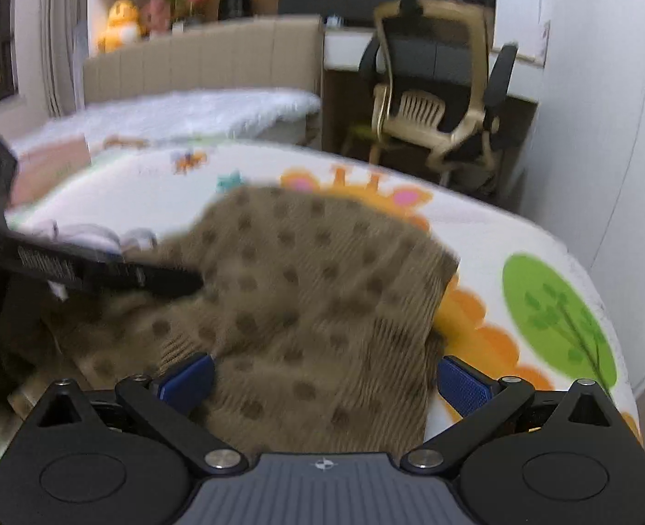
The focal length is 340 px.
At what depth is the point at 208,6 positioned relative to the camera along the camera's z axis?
1428 millimetres

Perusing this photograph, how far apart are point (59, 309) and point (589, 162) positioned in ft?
3.612

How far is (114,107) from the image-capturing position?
4.248 feet

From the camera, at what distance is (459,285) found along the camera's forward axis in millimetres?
262

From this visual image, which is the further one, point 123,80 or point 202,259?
point 123,80

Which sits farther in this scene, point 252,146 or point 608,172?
point 608,172

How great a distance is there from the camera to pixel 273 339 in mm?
158

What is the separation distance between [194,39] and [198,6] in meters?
0.312

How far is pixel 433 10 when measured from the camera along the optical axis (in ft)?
2.595

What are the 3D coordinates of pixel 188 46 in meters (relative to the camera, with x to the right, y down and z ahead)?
(-0.619, -1.010, 1.286)

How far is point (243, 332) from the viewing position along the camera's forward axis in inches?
6.10

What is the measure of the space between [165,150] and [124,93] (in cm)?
146.1

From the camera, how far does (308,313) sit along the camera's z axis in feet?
0.544

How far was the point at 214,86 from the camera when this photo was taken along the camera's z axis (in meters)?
1.355

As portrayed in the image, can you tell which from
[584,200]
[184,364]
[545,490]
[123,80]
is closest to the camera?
[545,490]

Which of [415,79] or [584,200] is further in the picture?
[415,79]

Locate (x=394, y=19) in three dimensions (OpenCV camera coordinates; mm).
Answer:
(244, -845, 958)

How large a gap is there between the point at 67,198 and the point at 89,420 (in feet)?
1.563

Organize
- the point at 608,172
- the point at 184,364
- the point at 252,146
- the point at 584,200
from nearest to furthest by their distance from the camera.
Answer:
1. the point at 184,364
2. the point at 252,146
3. the point at 608,172
4. the point at 584,200

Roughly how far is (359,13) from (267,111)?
36.25 inches

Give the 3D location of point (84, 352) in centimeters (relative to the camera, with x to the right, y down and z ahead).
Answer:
(-12.4, 4.5, 14.4)

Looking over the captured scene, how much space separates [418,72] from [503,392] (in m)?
1.370

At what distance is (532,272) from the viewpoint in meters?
0.280
